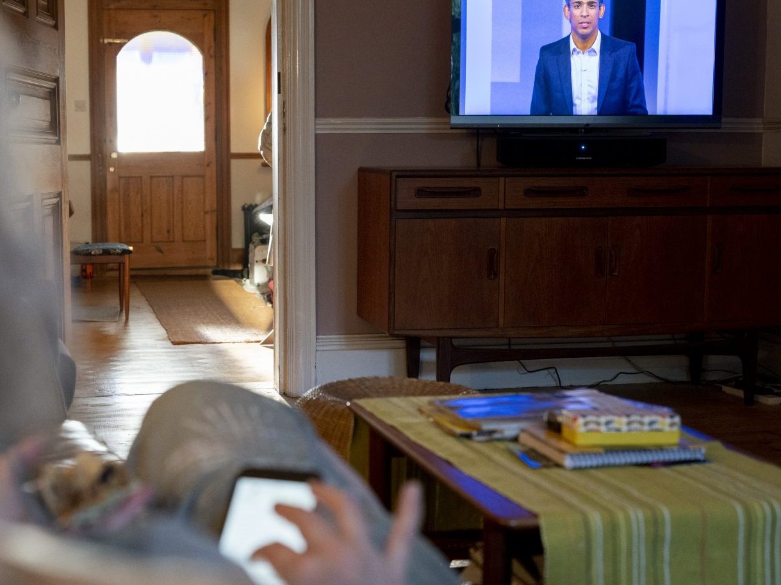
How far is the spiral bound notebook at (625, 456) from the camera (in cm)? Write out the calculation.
Endpoints: (519, 444), (705, 457)
True size: about 31.6 cm
Size in pixels = sqrt((705 - 519)^2 + (457 - 444)^2) = 186 px
Focal length: about 1020 px
Distance = focal length * true size / size in pixels = 1020 * 31.6 / 186 = 173.3 cm
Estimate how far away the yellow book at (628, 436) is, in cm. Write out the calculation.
Endpoints: (561, 436), (680, 439)
True size: about 20.4 cm
Size in pixels = sqrt((680 - 561)^2 + (439 - 436)^2) = 119 px
Distance = focal length * true size / size in pixels = 1020 * 20.4 / 119 = 174.9 cm
